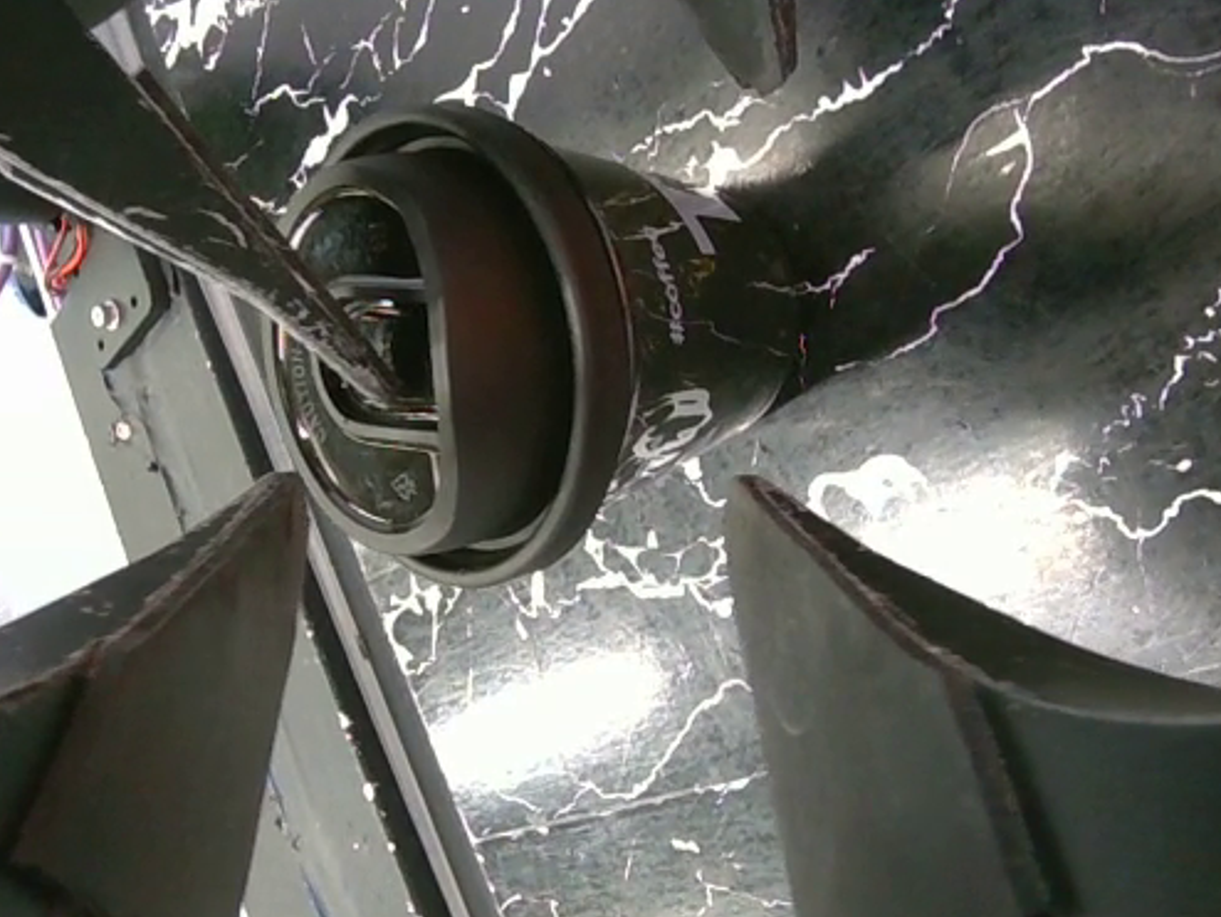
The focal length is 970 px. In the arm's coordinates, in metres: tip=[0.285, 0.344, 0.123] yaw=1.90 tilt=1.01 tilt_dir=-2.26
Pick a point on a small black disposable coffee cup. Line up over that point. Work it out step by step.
Small black disposable coffee cup: pixel (584, 322)
Spot straight below the gripper: (559, 484)
Error right in the picture ≈ 0.009 m
Error up in the picture ≈ 0.026 m
Picture right, in the arm's axes = (cos(yaw), sin(yaw)) = (cos(1.90), sin(1.90)) = (-0.323, 0.946)
Picture up, in the arm's axes = (-sin(yaw), cos(yaw)) = (-0.946, -0.323)
Move = error right × picture right + error up × picture up = 0.009 × (-0.323, 0.946) + 0.026 × (-0.946, -0.323) = (-0.028, 0.000) m
New position = tip + move = (0.285, 0.344) + (-0.028, 0.000) = (0.257, 0.344) m
Length of the move = √((-0.028)² + 0.000²) = 0.028 m
Lined up before the move (within 0.02 m)? 0.028 ≥ 0.02, so no
